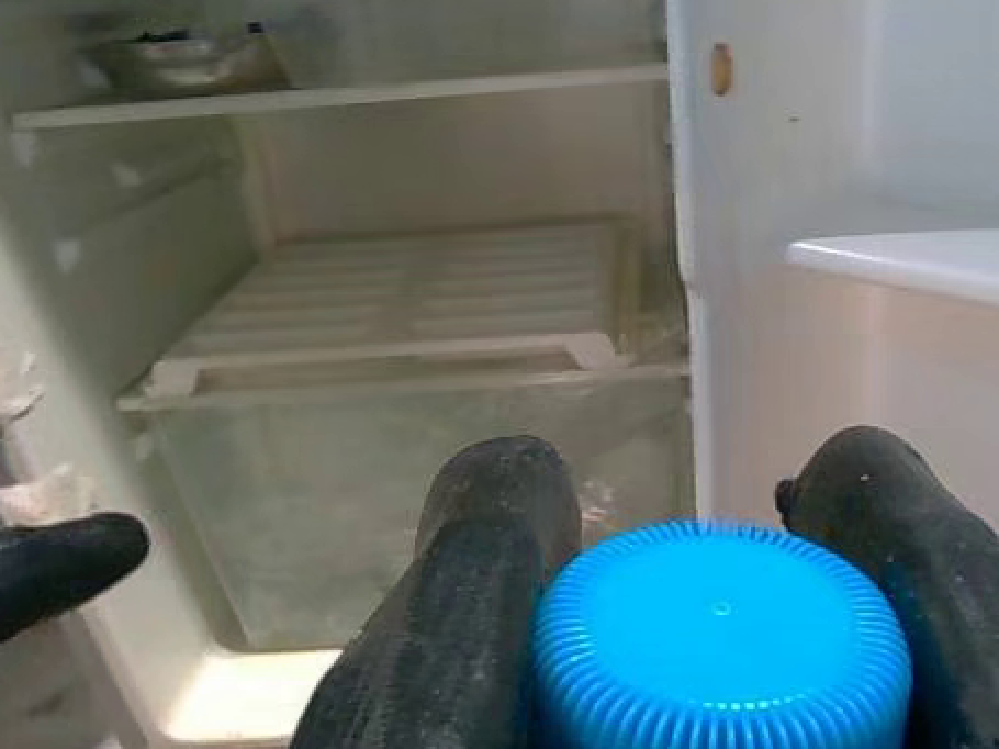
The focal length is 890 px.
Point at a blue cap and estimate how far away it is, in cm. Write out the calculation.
Location: (723, 668)
Endpoints: (539, 716), (903, 716)
Span in the image = 903 - 539 = 364 px
Actual span ~ 2.6 cm
Distance = focal length * actual span / span in the image = 890 * 2.6 / 364 = 6.4 cm
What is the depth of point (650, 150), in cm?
74.4
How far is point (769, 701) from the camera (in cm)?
6.1
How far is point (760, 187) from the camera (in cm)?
27.8
